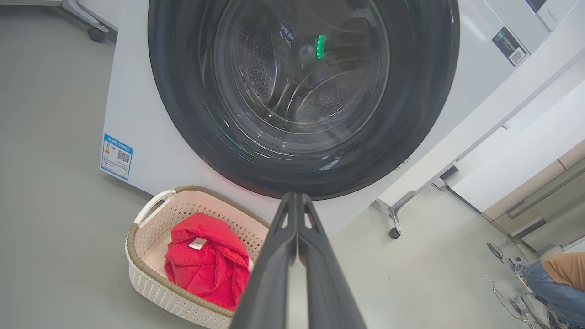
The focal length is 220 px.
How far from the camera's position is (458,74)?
36.0 centimetres

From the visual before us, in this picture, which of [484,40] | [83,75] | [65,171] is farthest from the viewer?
[83,75]

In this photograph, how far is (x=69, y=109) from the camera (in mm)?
549

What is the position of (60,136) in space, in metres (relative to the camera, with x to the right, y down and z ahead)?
(-0.548, -0.089, 0.492)

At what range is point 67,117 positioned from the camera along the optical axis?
532 millimetres

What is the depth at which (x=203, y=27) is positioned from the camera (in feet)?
1.173

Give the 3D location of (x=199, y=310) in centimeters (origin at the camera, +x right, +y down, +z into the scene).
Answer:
(-14.9, 21.5, 34.6)

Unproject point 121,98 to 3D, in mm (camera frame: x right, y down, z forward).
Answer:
(-348, -153, 434)

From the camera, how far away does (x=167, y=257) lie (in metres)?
0.421

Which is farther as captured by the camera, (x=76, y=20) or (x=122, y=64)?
(x=76, y=20)

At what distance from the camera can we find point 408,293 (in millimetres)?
1039

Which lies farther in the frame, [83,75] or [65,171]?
[83,75]

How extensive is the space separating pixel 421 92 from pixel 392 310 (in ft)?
2.882

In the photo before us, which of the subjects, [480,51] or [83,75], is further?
[83,75]

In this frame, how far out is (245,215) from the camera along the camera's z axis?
51.8 cm

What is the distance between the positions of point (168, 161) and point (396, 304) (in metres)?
1.017

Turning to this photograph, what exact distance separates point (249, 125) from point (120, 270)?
1.225ft

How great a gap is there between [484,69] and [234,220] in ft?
1.844

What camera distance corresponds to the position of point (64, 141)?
49.1 centimetres

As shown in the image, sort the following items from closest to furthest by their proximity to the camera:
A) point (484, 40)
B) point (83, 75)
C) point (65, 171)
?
point (484, 40), point (65, 171), point (83, 75)

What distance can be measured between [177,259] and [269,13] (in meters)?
0.480

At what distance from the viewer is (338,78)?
1.337ft

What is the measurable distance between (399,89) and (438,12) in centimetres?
11.3
